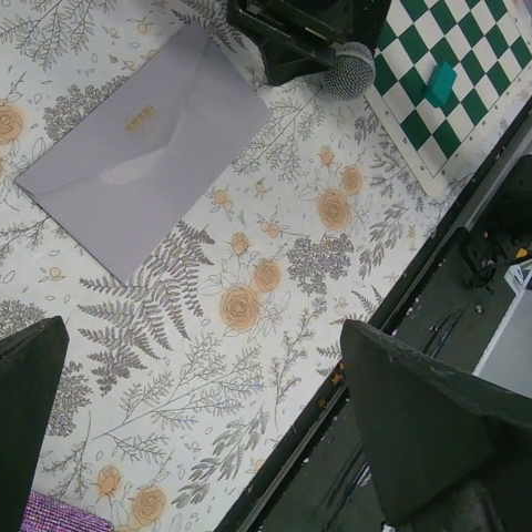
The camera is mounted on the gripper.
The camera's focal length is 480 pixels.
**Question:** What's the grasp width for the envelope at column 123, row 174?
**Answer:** ~4.3 in

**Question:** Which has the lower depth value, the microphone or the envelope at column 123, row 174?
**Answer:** the envelope

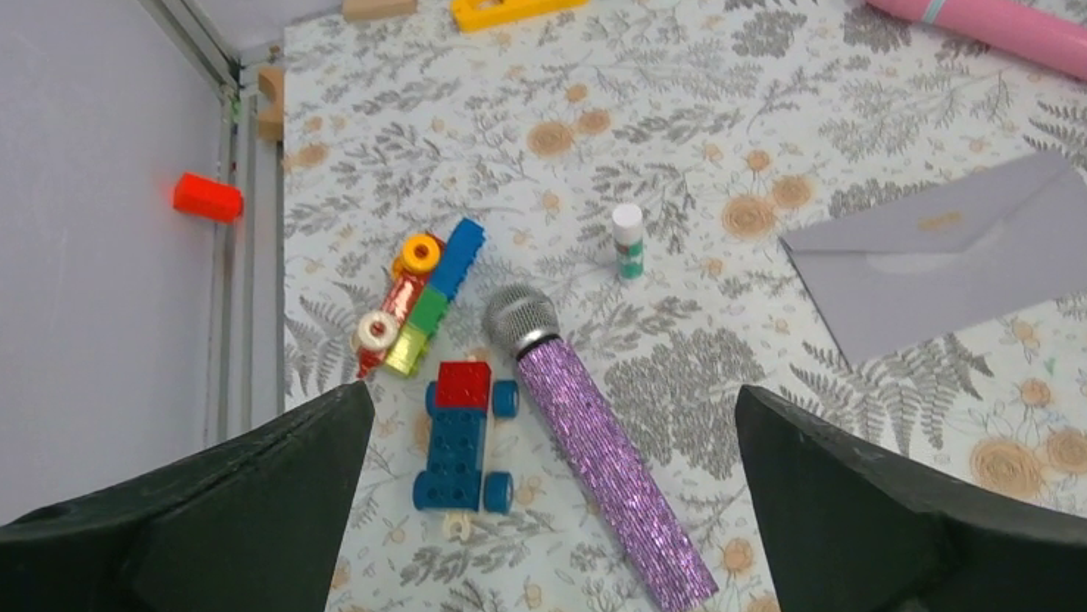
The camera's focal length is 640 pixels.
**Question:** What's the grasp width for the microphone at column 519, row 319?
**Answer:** ~1.5 in

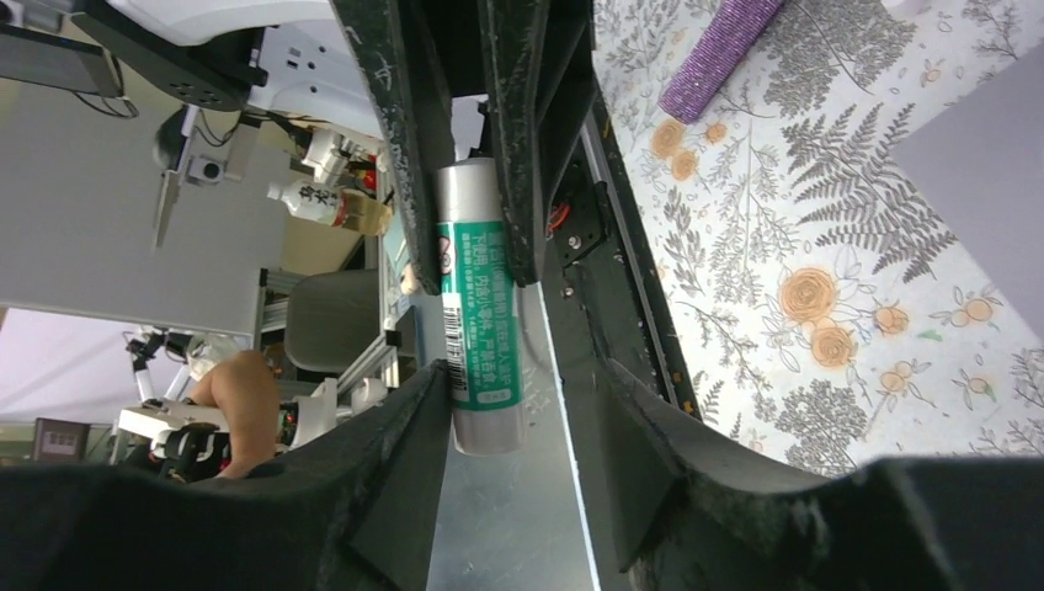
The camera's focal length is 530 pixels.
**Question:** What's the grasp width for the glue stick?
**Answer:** ~0.7 in

